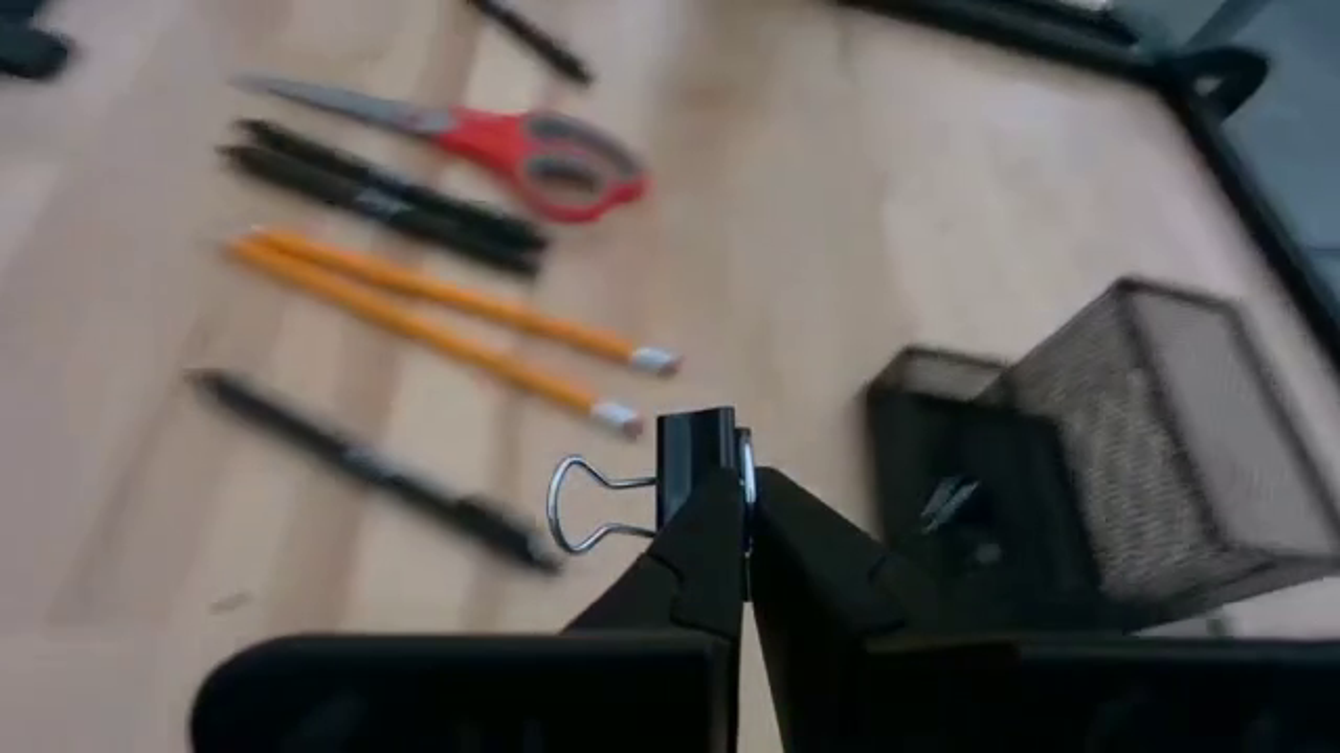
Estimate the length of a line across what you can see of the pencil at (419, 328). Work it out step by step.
True size: about 17.7 cm
Edge pixels: (234, 243), (641, 430)
Size in the image = sqrt((641 - 234)^2 + (430 - 243)^2) = 448 px
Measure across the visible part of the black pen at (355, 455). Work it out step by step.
True size: about 13.9 cm
Edge pixels: (197, 373), (546, 554)
Size in the image = sqrt((546 - 197)^2 + (554 - 373)^2) = 393 px
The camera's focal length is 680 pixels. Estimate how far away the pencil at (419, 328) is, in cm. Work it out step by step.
Depth = focal length * true size / size in the image = 680 * 17.7 / 448 = 26.9 cm
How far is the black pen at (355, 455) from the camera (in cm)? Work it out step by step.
Depth = focal length * true size / size in the image = 680 * 13.9 / 393 = 24.1 cm
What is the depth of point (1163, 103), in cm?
56.2
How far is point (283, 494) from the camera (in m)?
0.226
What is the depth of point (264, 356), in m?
0.248
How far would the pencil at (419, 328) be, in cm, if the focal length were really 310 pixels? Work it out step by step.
Depth = focal length * true size / size in the image = 310 * 17.7 / 448 = 12.2 cm
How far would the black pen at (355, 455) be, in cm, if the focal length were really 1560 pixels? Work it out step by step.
Depth = focal length * true size / size in the image = 1560 * 13.9 / 393 = 55.2 cm
